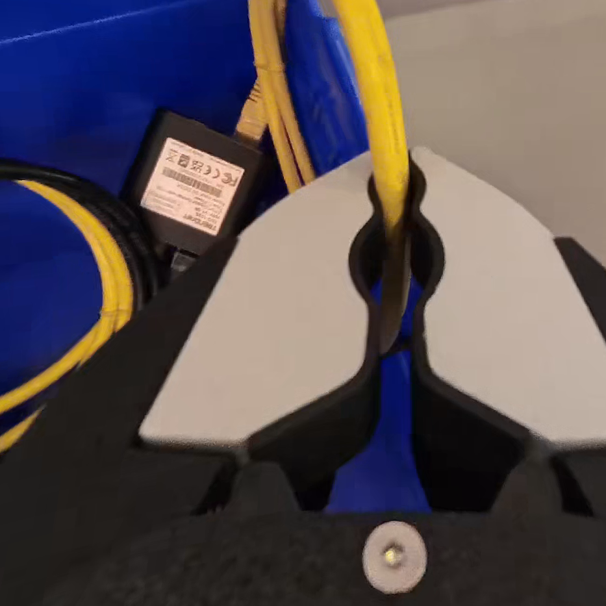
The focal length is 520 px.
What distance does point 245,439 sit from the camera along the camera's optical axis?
7.0 centimetres

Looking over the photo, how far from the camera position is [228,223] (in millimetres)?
214

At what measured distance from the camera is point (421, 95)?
0.257 meters

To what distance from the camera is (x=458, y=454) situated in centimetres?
7.5

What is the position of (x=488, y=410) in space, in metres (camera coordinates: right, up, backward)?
(0.024, -0.013, -0.067)

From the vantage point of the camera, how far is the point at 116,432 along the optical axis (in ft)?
0.242

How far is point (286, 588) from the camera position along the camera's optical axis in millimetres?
54

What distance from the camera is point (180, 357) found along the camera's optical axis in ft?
0.265

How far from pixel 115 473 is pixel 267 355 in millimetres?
22

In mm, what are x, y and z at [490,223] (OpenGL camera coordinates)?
(36, 15, -93)

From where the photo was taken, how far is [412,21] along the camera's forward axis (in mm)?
254

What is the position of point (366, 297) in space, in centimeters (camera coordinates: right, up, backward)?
(1.4, 0.2, -10.6)

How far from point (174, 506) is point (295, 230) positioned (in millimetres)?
49

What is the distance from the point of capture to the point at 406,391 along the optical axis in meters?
0.218
